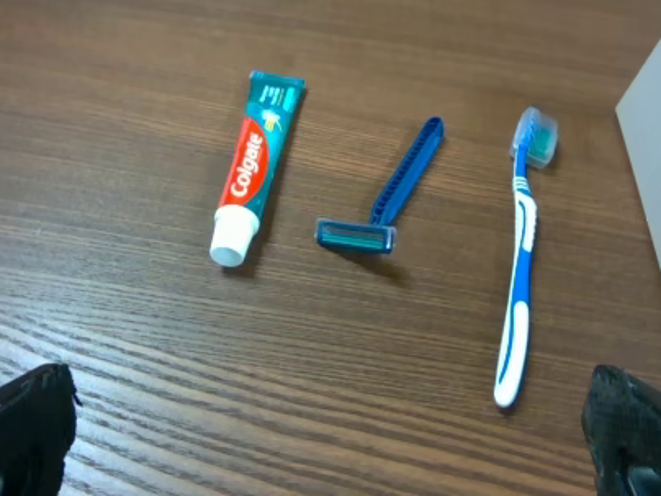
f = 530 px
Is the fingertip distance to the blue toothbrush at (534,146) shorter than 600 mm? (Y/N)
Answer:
Y.
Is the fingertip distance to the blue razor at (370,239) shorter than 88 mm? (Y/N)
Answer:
N.
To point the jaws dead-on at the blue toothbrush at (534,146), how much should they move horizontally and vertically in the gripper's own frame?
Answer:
118 mm to the right, 36 mm down.
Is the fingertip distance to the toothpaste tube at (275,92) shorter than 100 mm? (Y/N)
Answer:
N.
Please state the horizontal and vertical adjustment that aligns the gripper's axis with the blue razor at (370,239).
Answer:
18 mm to the right, 57 mm down.
